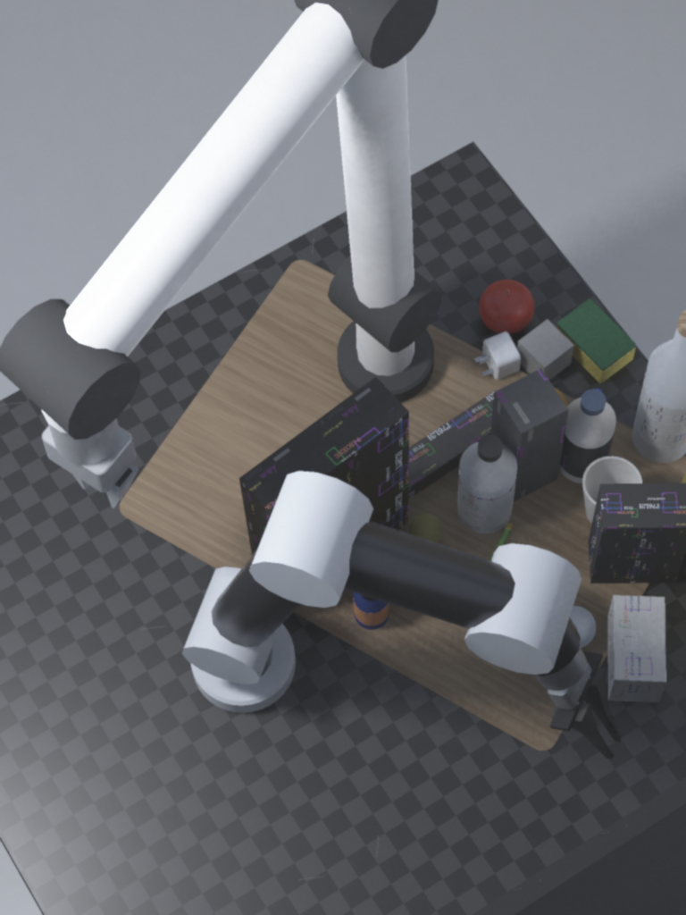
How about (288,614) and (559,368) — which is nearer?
(288,614)

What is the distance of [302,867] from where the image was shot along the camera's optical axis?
7.841ft

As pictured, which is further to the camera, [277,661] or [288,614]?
[277,661]

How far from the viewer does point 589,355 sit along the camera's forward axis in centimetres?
263.1

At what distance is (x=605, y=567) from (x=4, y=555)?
2.469ft

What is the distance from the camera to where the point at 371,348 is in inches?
101.35

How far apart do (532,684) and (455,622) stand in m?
0.40

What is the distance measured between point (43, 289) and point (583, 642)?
1381mm

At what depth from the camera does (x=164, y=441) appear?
263.6cm

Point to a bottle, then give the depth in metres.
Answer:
(587, 433), 2.483 metres

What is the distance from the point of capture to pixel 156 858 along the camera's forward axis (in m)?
2.40

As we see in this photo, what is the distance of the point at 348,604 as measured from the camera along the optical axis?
2.53 metres

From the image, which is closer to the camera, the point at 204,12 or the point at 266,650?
the point at 266,650

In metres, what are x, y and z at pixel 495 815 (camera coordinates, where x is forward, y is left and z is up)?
(2.411, -0.180, -0.423)

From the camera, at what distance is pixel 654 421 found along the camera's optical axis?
2516mm

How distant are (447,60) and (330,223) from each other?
98.6 centimetres

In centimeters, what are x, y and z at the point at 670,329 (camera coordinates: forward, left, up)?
(340.4, -54.7, 21.4)

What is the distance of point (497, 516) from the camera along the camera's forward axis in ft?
8.29

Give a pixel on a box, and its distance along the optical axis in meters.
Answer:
[636, 649], 2.417 meters
